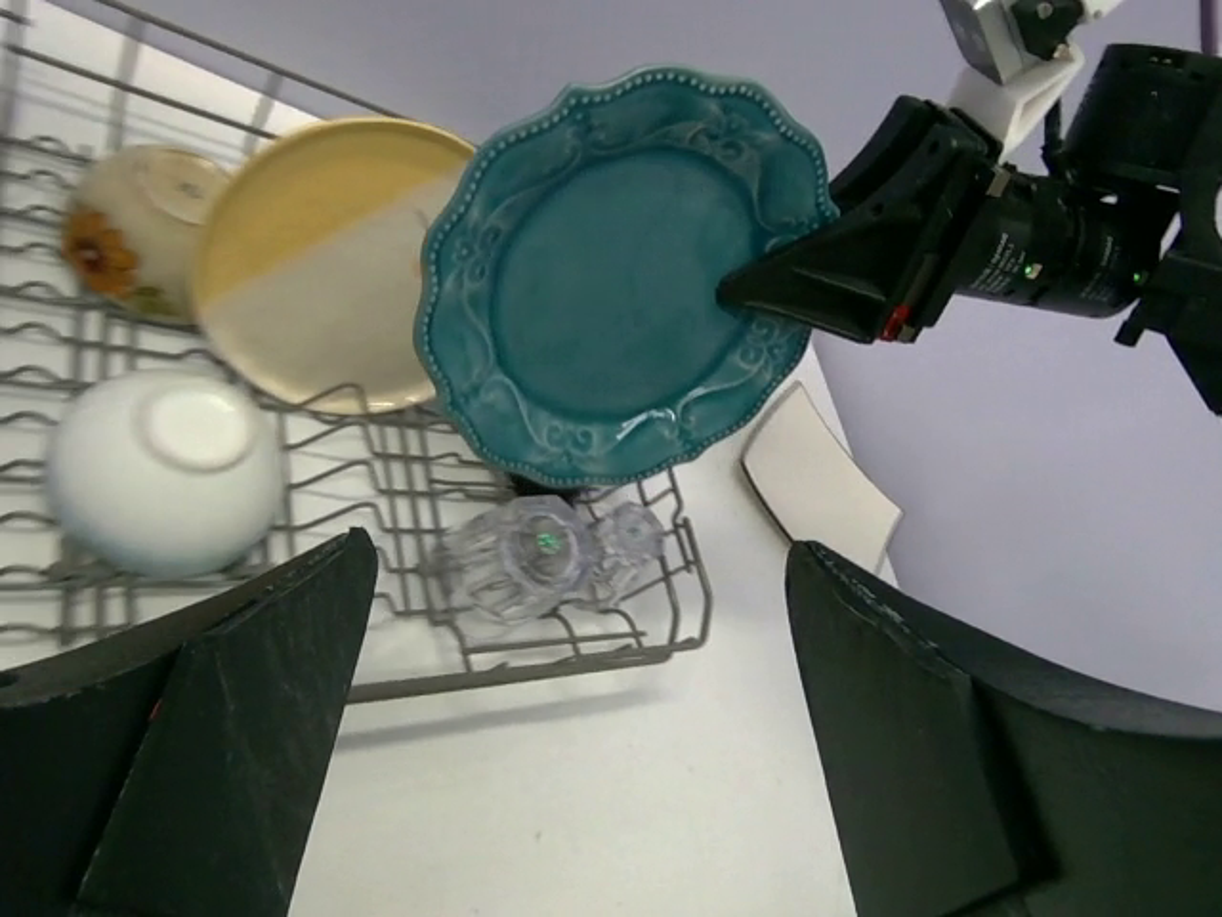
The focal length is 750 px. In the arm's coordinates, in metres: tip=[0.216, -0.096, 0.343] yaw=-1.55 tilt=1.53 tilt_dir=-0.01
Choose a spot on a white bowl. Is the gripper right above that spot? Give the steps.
White bowl: pixel (163, 459)
Spot straight below the gripper: (183, 814)
Error right in the picture ~ -0.072 m
Error up in the picture ~ 0.140 m
Picture right, in the arm's axes = (cos(yaw), sin(yaw)) = (cos(-1.55), sin(-1.55)) = (0.021, -1.000)
Picture up, in the arm's axes = (-sin(yaw), cos(yaw)) = (1.000, 0.021)
Move = error right * picture right + error up * picture up = -0.072 * (0.021, -1.000) + 0.140 * (1.000, 0.021) = (0.138, 0.075) m
Target = tip + move = (0.216, -0.096) + (0.138, 0.075) = (0.354, -0.021) m
Length of the move = sqrt(0.138**2 + 0.075**2) = 0.157 m
Lined up (within 0.02 m)? 0.157 >= 0.02, so no
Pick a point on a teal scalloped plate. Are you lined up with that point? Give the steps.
Teal scalloped plate: pixel (583, 354)
Spot straight below the gripper: (183, 814)
Error right in the picture ~ 0.077 m
Error up in the picture ~ 0.190 m
Picture right, in the arm's axes = (cos(yaw), sin(yaw)) = (cos(-1.55), sin(-1.55)) = (0.021, -1.000)
Picture up, in the arm's axes = (-sin(yaw), cos(yaw)) = (1.000, 0.021)
Move = error right * picture right + error up * picture up = 0.077 * (0.021, -1.000) + 0.190 * (1.000, 0.021) = (0.192, -0.073) m
Target = tip + move = (0.216, -0.096) + (0.192, -0.073) = (0.408, -0.169) m
Length of the move = sqrt(0.192**2 + (-0.073)**2) = 0.205 m
Lined up (within 0.02 m)? 0.205 >= 0.02, so no
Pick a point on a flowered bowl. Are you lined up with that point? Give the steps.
Flowered bowl: pixel (138, 209)
Spot straight below the gripper: (183, 814)
Error right in the picture ~ -0.137 m
Error up in the picture ~ 0.291 m
Picture right, in the arm's axes = (cos(yaw), sin(yaw)) = (cos(-1.55), sin(-1.55)) = (0.021, -1.000)
Picture up, in the arm's axes = (-sin(yaw), cos(yaw)) = (1.000, 0.021)
Move = error right * picture right + error up * picture up = -0.137 * (0.021, -1.000) + 0.291 * (1.000, 0.021) = (0.288, 0.143) m
Target = tip + move = (0.216, -0.096) + (0.288, 0.143) = (0.504, 0.047) m
Length of the move = sqrt(0.288**2 + 0.143**2) = 0.322 m
Lined up (within 0.02 m)? 0.322 >= 0.02, so no
